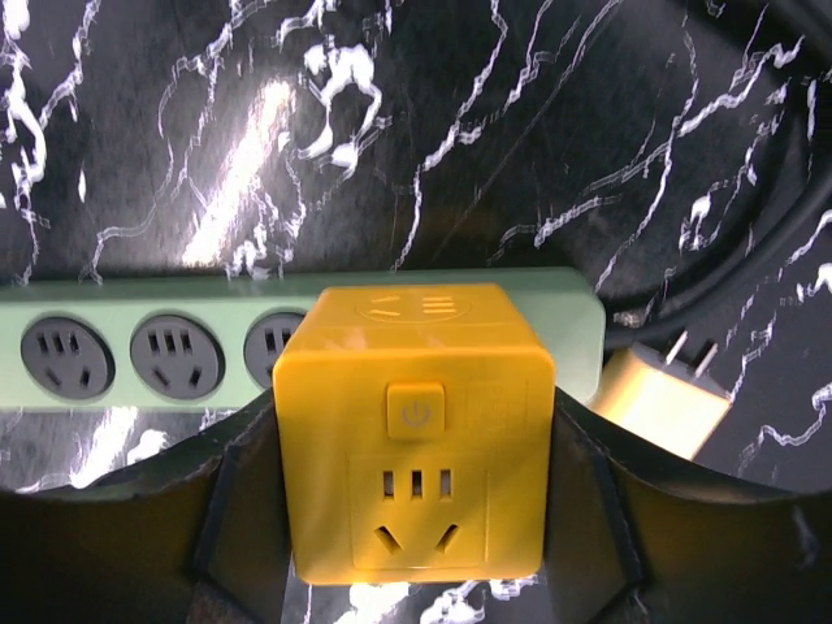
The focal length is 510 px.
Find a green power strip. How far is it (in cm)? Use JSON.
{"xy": [553, 298], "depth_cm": 17.2}
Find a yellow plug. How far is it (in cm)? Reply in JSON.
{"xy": [414, 390], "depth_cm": 10.3}
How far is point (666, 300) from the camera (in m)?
0.197
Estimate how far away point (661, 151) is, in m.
0.179
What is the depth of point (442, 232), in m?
0.195
